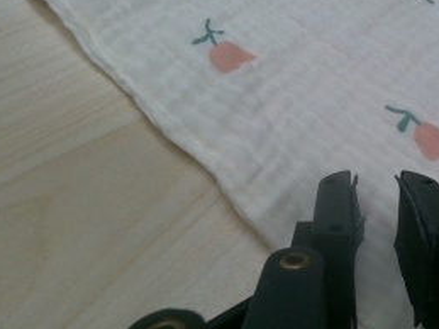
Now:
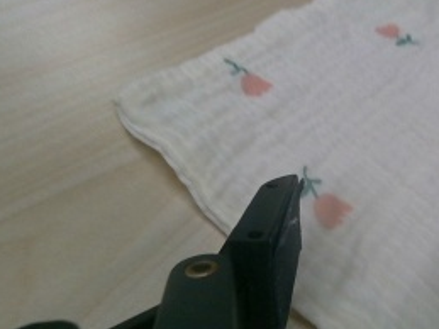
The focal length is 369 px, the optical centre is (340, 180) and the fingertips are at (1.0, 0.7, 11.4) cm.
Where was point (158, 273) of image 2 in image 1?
[188, 239]
